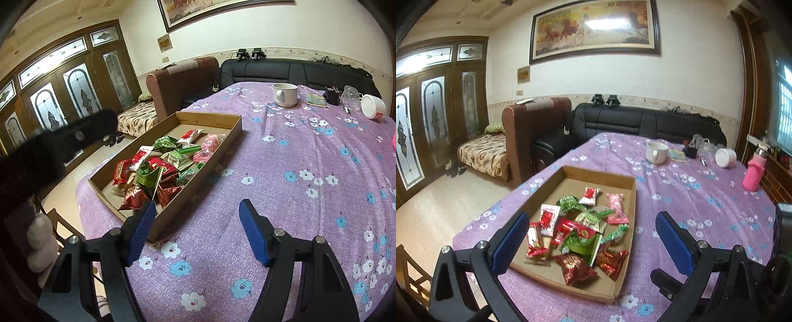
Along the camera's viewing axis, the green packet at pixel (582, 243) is 8.0 in out.
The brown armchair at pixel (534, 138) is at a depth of 57.3 in.
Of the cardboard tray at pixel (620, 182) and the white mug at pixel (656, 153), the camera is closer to the cardboard tray.
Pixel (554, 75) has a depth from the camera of 73.2 in.
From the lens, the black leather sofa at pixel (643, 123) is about 58.9 in away.
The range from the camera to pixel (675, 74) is 52.9 in.
